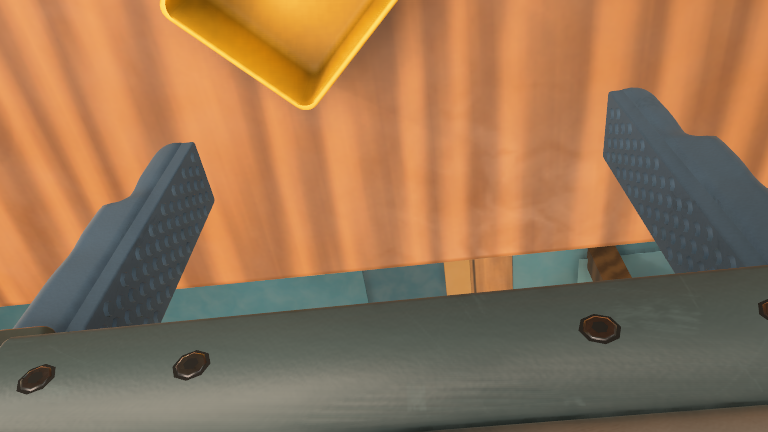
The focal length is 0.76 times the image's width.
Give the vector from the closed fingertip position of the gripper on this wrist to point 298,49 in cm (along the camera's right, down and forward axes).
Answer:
(-5.4, -7.8, 17.9)

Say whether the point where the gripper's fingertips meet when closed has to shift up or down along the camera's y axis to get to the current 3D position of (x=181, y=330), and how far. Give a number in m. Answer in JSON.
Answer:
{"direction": "down", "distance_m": 0.034}

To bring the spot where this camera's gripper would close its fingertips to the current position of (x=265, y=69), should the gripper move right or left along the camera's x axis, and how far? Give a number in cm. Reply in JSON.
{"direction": "left", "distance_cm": 6.7}

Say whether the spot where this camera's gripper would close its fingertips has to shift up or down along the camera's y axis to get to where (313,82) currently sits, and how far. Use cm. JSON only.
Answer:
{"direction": "up", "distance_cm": 5.8}

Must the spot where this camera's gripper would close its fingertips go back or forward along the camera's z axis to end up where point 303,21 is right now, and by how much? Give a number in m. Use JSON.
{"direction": "forward", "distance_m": 0.170}

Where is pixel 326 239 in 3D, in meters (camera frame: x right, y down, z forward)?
(-0.042, 0.017, 0.424)

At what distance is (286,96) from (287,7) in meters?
0.06

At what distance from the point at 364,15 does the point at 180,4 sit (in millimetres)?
96

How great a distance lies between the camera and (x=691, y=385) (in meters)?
0.06

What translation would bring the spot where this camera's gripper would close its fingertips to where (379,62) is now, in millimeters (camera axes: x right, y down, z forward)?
(-7, -73, 186)

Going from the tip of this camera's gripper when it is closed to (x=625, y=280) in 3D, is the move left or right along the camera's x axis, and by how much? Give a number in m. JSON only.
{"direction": "right", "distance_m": 0.027}

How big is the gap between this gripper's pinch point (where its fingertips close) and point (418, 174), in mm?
231

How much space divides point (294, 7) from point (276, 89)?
5.5cm

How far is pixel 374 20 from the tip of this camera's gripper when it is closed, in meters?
0.15

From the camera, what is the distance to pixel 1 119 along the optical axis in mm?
371

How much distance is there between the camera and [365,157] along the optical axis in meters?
0.39

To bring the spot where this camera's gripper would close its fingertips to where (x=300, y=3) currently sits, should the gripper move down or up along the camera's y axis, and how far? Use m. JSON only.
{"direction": "up", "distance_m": 0.100}

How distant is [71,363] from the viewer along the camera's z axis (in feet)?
0.25

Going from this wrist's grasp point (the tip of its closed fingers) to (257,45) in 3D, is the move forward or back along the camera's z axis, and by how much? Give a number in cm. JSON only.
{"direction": "forward", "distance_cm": 16.3}

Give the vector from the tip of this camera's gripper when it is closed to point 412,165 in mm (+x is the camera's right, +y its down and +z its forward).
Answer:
(15, -15, 226)
